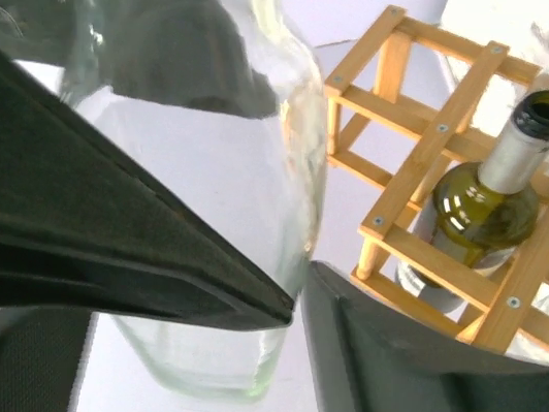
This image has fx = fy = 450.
Question: I'd like the distance from the camera to the wine rack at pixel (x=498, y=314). No need to be exact. Reply in plain English.
Answer: I'd say 297 millimetres.

Question: How much lateral travel brings the tool tip in line with the wine rack? No need to be exact. Reply in plain English.
Answer: Estimate: 194 millimetres to the right.

Question: how far in front of the tool tip is the wine bottle at pixel (x=480, y=210), along the approach
No need to be exact. Reply in plain English.
Answer: That'd be 122 millimetres.

Question: How far apart sideways are the gripper tips and the wine bottle at pixel (x=480, y=210), and in what direction? No need to be exact. Reply in plain English.
Answer: I'd say 191 millimetres to the right.

